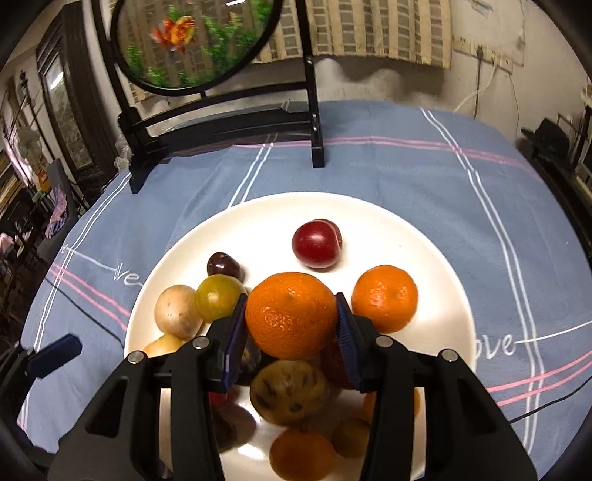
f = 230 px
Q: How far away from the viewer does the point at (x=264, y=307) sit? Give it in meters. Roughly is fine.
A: 0.10 m
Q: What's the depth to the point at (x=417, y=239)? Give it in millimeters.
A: 157 mm
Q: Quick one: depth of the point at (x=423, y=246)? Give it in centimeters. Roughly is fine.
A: 15 cm
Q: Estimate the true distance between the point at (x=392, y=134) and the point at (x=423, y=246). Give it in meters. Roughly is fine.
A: 0.24 m
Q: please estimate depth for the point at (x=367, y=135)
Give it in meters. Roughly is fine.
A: 0.32 m
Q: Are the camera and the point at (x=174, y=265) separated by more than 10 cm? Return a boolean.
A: true
